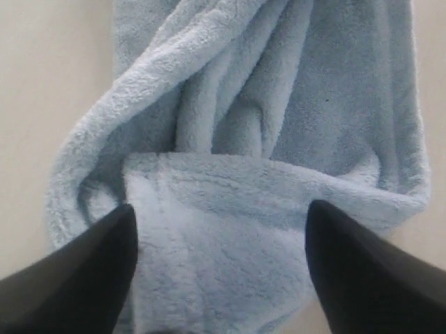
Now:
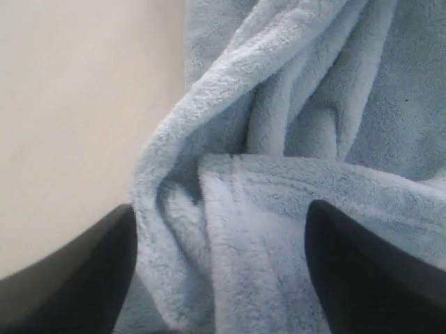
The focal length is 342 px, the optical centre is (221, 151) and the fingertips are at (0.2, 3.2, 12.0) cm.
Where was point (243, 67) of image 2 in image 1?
[163, 65]
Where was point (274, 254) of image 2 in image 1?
[194, 250]
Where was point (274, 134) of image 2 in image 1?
[200, 132]
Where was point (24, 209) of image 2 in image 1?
out of view
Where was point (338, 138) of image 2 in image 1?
[263, 135]
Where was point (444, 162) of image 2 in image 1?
[361, 157]
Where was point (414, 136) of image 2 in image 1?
[334, 133]
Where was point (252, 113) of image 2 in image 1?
[180, 112]
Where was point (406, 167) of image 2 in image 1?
[328, 162]
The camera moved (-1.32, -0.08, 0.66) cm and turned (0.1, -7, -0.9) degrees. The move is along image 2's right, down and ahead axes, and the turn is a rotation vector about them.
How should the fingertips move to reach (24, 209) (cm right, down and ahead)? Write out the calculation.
Match in image 1: out of view, so can't triangulate
Depth ≈ 21.5 cm
Right of the camera = (x − centre x) × depth / focal length = (24 − 221) × 21.5 / 342 = -12.4 cm
Down from the camera = (y − centre y) × depth / focal length = (209 − 151) × 21.5 / 342 = 3.6 cm
Offset = (right, down, depth) − fingertips = (-12.4, 3.6, 21.5) − (0.2, 3.2, 12.0) = (-12.6, 0.4, 9.5) cm
Would the fingertips close on that exact spot? no
